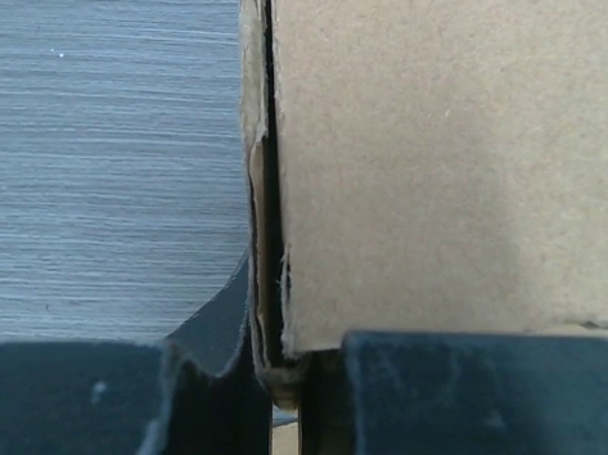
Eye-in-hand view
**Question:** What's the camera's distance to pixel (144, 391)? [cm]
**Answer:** The depth is 3.3 cm.

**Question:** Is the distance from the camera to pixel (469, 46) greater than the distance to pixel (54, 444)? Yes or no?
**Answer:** Yes.

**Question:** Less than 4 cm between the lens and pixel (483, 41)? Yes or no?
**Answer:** No.

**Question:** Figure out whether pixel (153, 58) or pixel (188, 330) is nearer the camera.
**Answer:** Pixel (188, 330) is closest.

